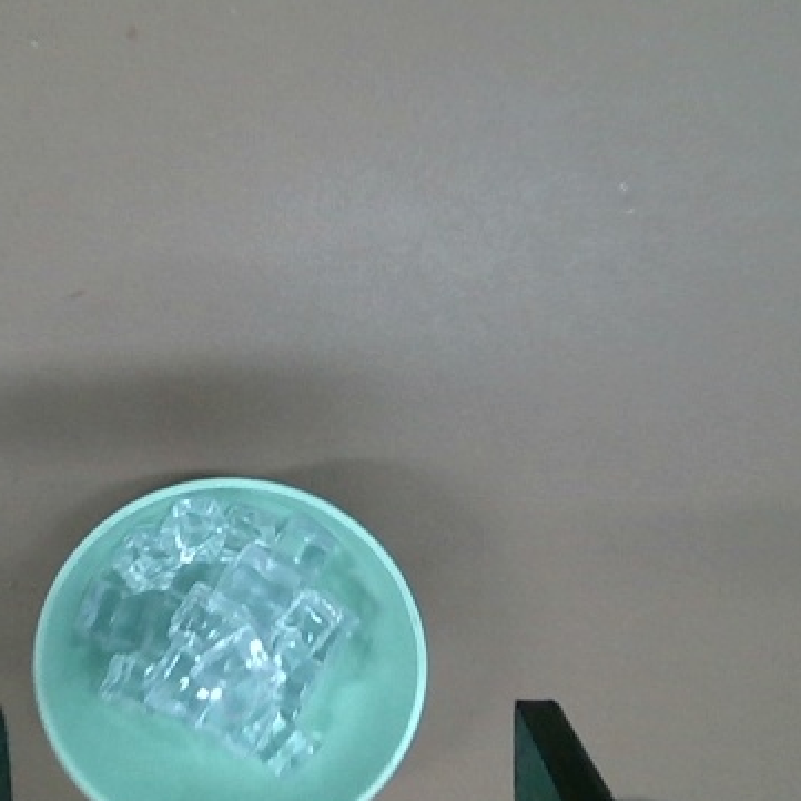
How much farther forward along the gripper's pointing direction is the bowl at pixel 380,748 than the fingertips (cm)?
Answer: 13.4 centimetres
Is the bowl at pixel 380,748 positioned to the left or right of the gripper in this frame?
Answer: right
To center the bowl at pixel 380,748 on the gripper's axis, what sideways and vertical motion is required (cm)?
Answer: 3.5 centimetres right; 7.9 centimetres down
